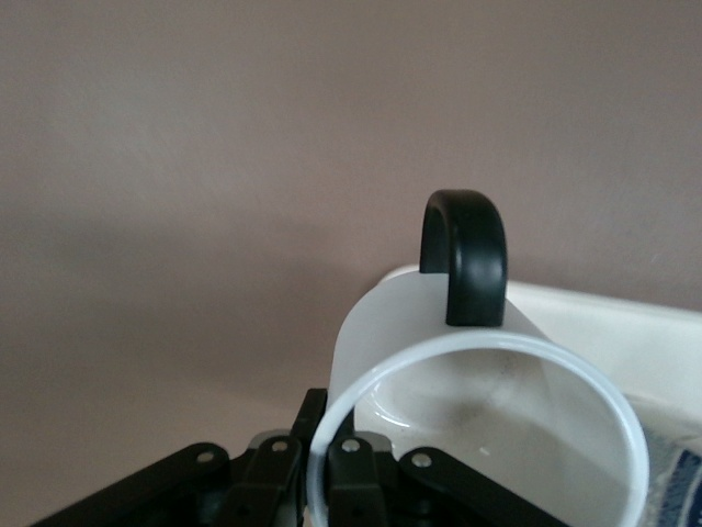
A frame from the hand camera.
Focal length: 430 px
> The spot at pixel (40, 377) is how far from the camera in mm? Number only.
340
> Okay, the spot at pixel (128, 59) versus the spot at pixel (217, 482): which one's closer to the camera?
spot at pixel (217, 482)
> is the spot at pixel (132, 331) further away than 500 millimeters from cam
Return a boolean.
false
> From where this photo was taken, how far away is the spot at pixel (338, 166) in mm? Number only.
317
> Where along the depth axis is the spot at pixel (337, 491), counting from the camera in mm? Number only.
93
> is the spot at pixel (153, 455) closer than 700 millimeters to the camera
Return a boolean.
true
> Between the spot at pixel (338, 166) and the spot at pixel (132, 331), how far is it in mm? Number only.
207
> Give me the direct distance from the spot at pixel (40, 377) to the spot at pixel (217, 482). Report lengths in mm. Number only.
321
